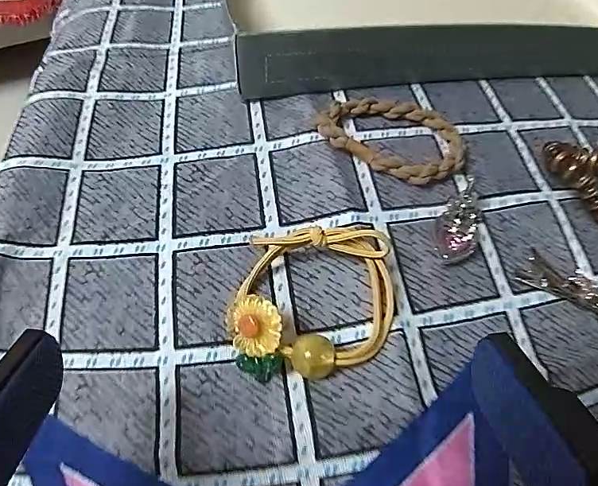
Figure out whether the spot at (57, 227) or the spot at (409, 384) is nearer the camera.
The closer one is the spot at (409, 384).
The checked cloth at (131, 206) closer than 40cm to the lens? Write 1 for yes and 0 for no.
1
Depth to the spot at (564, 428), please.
It's roughly 7.6cm from the lens.
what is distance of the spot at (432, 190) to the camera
About 18.9cm.
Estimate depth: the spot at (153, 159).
About 19.5cm from the camera.
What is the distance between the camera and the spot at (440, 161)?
It's 19.1cm away.
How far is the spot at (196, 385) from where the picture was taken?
Roughly 14.5cm.
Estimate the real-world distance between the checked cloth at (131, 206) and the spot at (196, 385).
About 7.6cm, straight-line.
